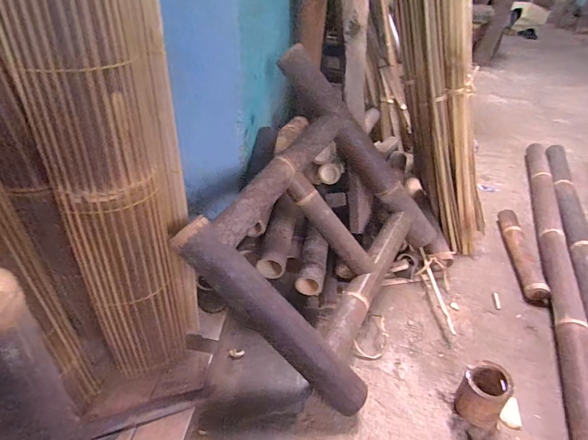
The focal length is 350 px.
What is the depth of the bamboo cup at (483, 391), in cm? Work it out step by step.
Endpoints: (498, 364), (468, 424)
Actual size ≈ 14.1 cm
Size in pixels = √((498 − 468)² + (424 − 364)²) = 67 px
Depth = focal length × actual size / size in pixels = 350 × 14.1 / 67 = 73.7 cm
